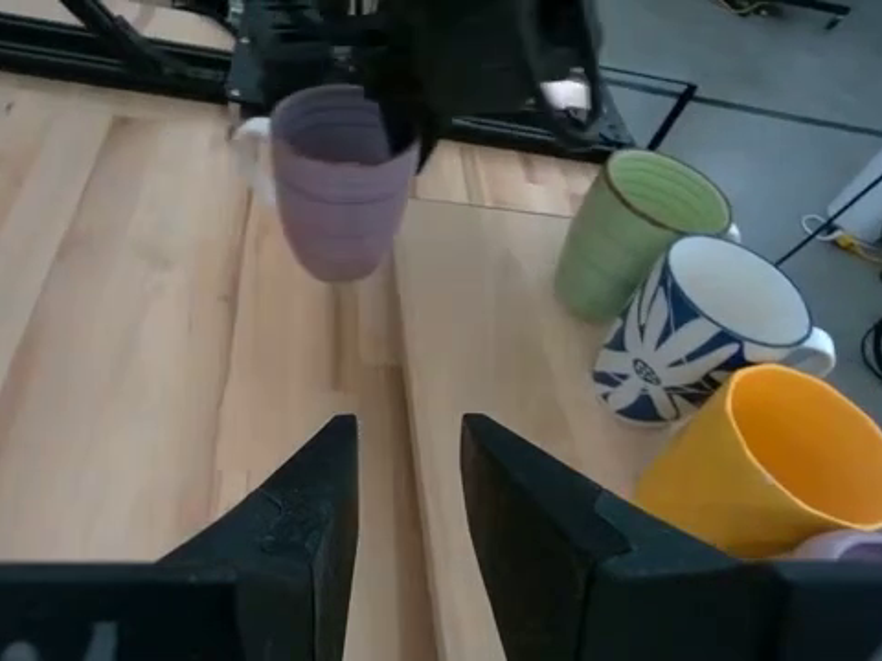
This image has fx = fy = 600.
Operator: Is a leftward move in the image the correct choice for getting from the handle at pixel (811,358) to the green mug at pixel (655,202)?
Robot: Yes.
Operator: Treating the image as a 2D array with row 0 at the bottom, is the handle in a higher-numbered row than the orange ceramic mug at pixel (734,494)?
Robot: Yes.
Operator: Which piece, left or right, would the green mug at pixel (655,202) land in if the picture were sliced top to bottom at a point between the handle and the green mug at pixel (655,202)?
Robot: Left.
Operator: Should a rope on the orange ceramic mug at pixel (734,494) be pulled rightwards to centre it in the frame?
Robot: No.
